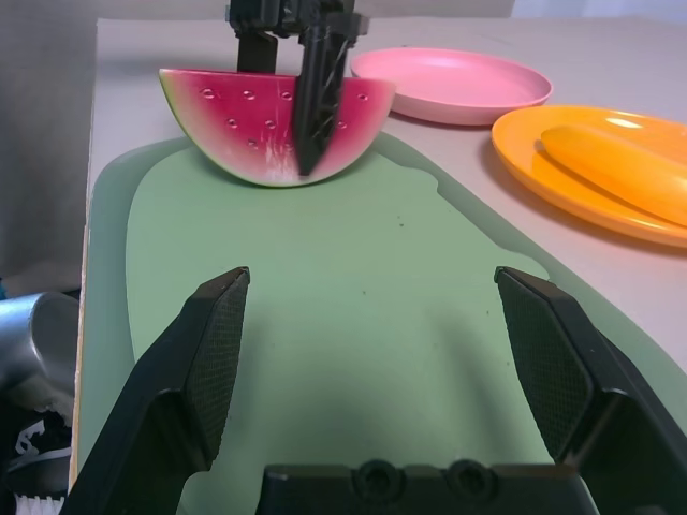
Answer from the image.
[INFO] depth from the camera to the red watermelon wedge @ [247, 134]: 25.3 cm
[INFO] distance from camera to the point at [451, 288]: 20.8 cm
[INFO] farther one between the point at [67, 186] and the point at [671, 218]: The point at [67, 186]
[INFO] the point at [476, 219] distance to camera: 25.5 cm
